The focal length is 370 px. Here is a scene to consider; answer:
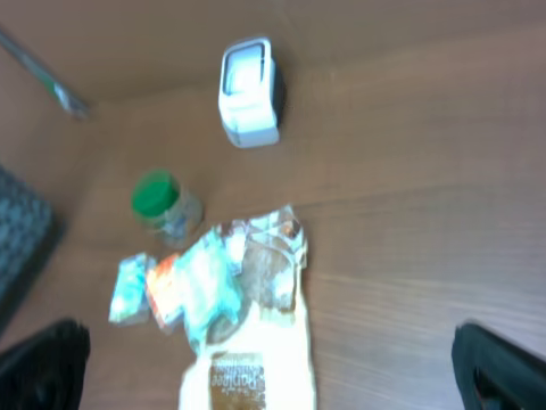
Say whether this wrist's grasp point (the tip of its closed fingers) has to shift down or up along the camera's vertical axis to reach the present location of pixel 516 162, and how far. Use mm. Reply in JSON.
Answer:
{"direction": "up", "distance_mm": 80}

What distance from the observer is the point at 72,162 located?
2.689 ft

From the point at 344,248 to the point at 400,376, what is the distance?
0.14m

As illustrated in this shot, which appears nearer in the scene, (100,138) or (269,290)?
(269,290)

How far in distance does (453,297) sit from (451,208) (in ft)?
0.32

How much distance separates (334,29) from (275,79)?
0.399 ft

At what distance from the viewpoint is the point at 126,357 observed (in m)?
0.47

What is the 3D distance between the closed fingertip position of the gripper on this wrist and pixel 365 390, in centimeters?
28.9

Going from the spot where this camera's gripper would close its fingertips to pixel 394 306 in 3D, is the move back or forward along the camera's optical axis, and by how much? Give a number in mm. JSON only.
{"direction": "forward", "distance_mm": 269}

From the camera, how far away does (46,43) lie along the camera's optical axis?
0.81 metres

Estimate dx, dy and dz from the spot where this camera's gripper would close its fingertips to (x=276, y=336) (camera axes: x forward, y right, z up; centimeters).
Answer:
(27.7, 0.3, -9.8)

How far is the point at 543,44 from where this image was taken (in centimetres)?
45.1

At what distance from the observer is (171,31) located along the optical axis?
0.67 meters

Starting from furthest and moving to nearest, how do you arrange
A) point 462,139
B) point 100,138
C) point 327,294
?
1. point 100,138
2. point 462,139
3. point 327,294

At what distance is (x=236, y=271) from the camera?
1.411 ft

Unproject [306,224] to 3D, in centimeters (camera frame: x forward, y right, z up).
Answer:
(46.1, 4.2, -2.5)

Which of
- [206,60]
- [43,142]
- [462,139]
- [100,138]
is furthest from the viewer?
[43,142]

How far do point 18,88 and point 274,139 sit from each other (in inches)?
31.40

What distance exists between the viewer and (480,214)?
0.38 metres

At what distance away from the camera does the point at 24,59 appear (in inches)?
34.55

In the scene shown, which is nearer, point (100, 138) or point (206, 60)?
point (206, 60)

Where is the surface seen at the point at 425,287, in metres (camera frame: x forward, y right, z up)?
(0.361, 0.151, -0.081)

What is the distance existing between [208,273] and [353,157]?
23.6 cm

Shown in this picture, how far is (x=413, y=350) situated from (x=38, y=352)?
33.3cm

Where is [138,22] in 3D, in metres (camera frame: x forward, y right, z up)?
(0.678, -0.249, 0.337)

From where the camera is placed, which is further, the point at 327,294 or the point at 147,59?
the point at 147,59

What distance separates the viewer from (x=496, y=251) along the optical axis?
35.0 cm
